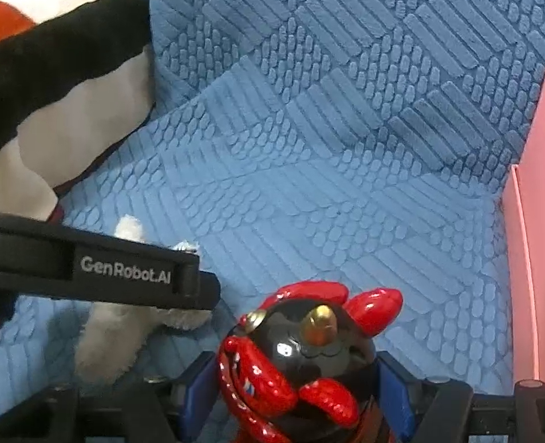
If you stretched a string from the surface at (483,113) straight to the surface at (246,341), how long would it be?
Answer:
10.7 inches.
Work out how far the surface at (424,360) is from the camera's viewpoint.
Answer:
8.1 inches.
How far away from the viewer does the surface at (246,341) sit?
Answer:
4.6 inches.
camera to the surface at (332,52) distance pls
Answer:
13.0 inches.
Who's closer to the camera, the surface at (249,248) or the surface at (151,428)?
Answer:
The surface at (151,428).
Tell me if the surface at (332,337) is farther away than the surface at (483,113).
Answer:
No.
